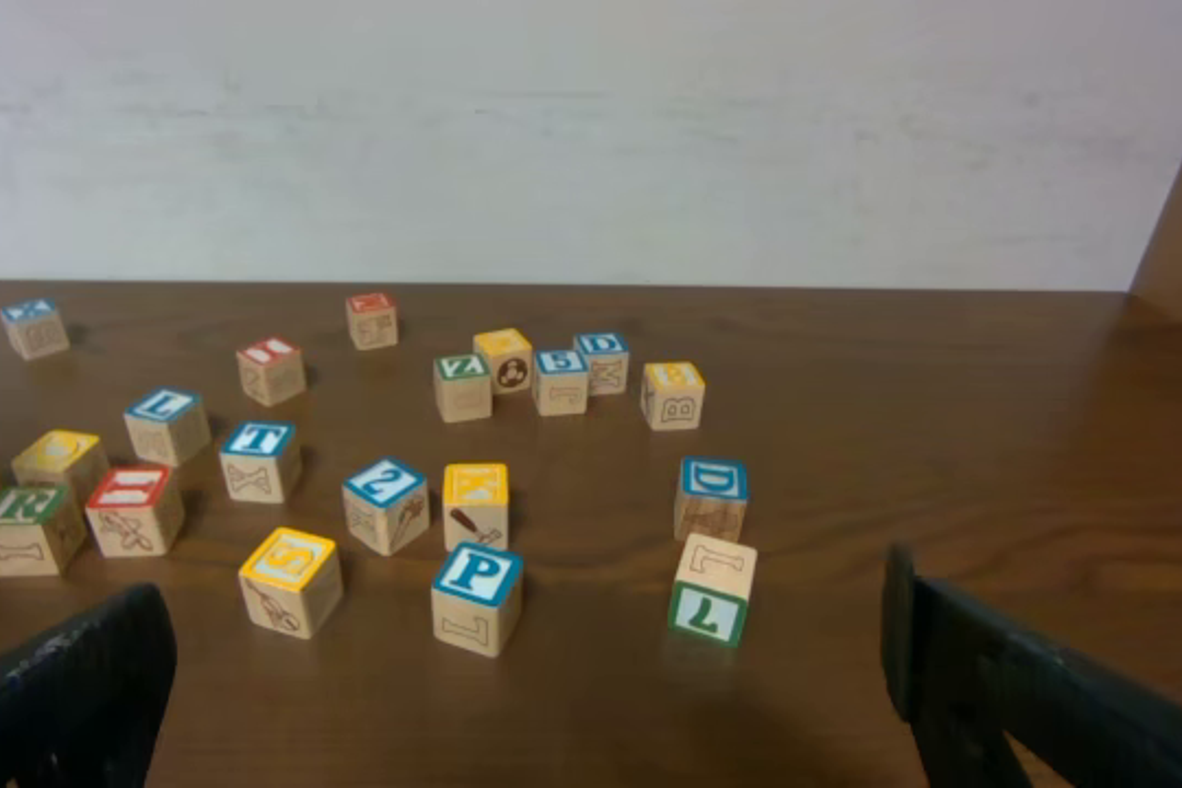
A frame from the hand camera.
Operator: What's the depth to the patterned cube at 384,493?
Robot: 0.333 metres
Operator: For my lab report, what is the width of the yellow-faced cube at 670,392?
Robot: 0.036 metres
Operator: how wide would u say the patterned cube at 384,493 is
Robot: 0.043 metres
